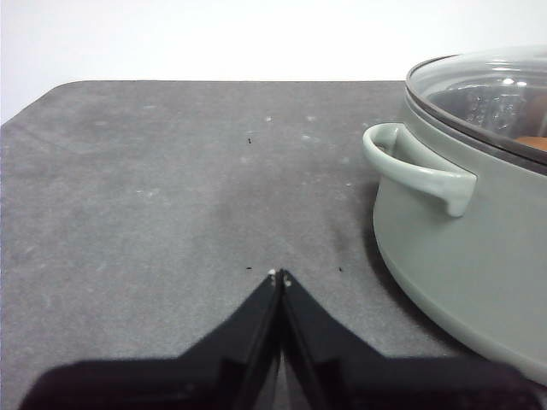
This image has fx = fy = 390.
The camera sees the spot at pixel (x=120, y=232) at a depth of 34.0 cm.
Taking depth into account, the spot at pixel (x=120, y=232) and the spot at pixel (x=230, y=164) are 15.5 cm apart.
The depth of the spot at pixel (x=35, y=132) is 51.5 cm.
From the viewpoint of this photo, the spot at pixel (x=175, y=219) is 35.7 cm away.
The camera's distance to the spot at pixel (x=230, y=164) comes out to 45.0 cm.
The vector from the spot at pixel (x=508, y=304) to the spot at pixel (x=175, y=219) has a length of 26.8 cm.
